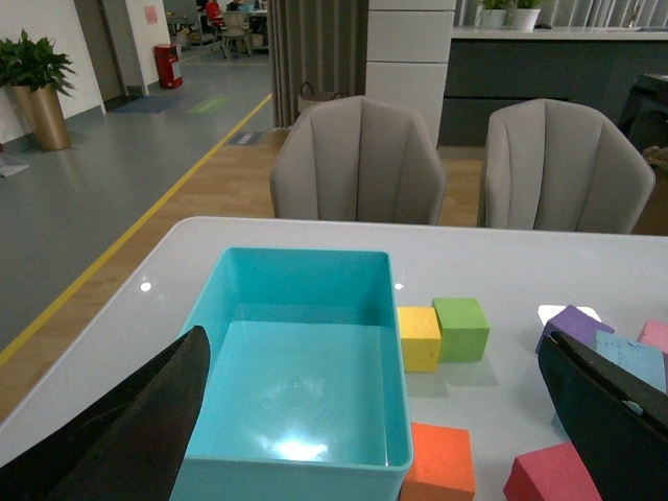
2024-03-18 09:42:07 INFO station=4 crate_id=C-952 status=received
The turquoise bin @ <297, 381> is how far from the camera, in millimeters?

Roughly 532 millimeters.

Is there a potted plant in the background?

Yes, there is.

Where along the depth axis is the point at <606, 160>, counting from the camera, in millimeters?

Roughly 967 millimeters.

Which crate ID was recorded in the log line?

The recorded crate ID was C-952.

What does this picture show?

A white table holds an open plastic container and several colored blocks, with two dark gripper fingers in front and padded chairs behind in an office-like room.

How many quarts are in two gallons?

There are eight quarts in two gallons.

